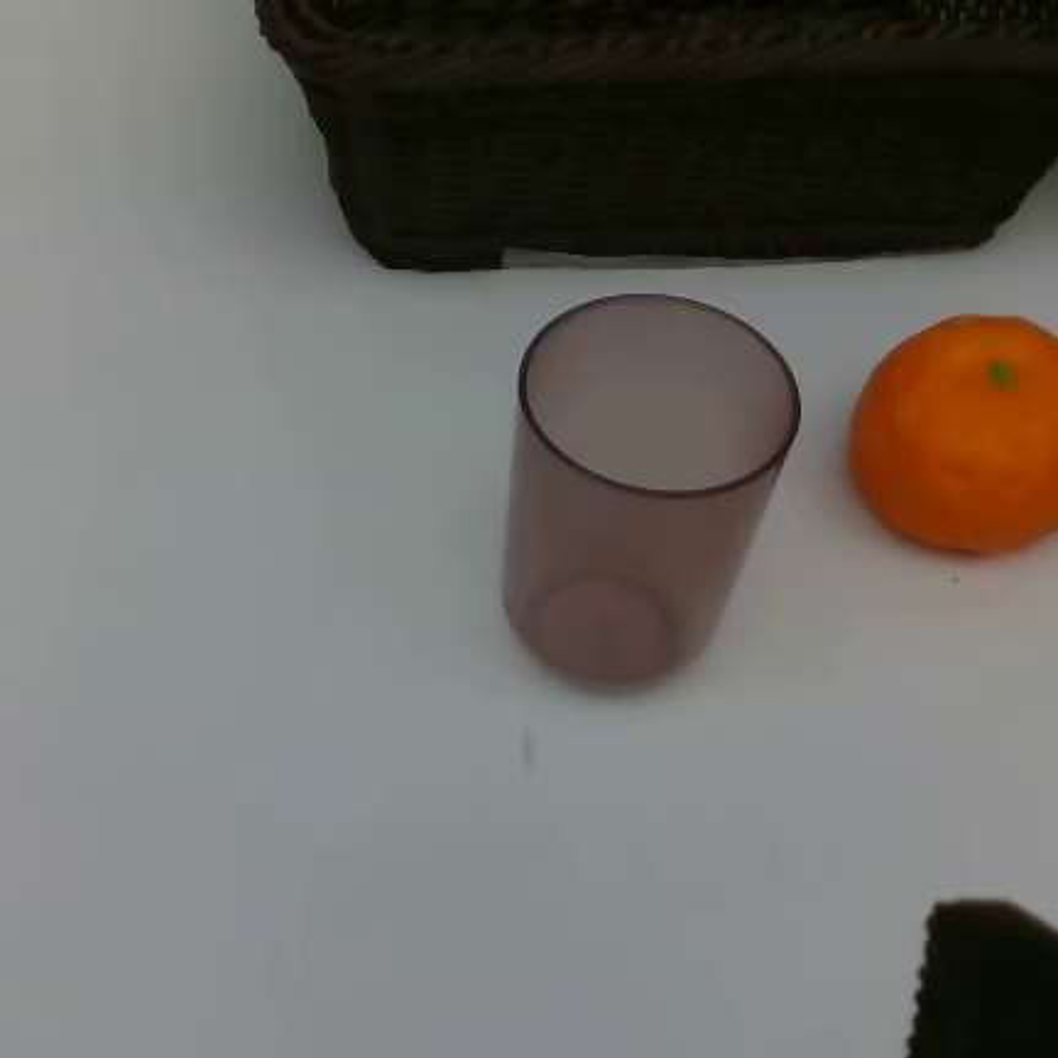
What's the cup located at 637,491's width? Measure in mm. 66 mm.
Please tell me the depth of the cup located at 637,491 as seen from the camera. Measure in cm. 35.3 cm.
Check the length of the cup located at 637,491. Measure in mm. 110 mm.
